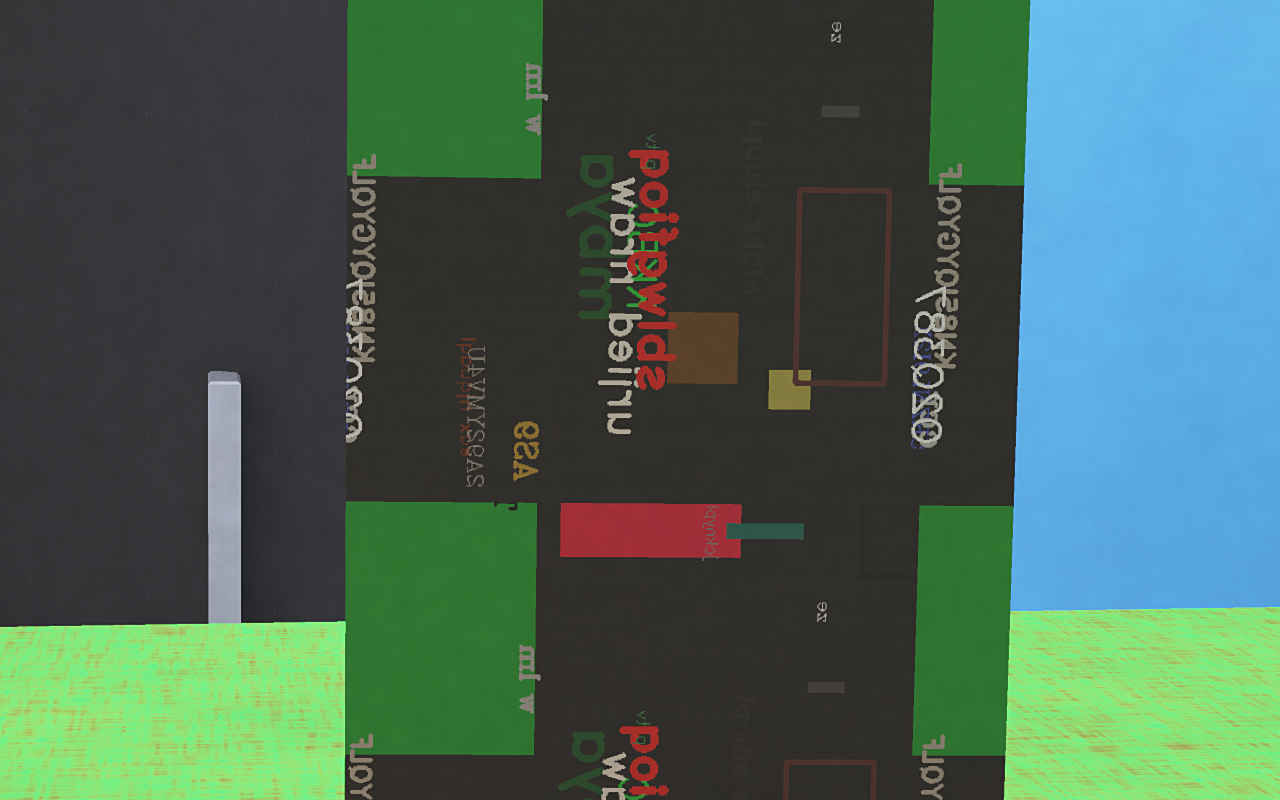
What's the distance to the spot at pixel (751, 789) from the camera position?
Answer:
367 millimetres
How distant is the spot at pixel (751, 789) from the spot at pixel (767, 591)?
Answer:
28 millimetres
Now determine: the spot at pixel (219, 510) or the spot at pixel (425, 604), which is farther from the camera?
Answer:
the spot at pixel (219, 510)
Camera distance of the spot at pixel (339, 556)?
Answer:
3553 millimetres
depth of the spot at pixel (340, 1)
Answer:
3470 millimetres
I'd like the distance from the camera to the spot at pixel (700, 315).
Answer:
359 millimetres
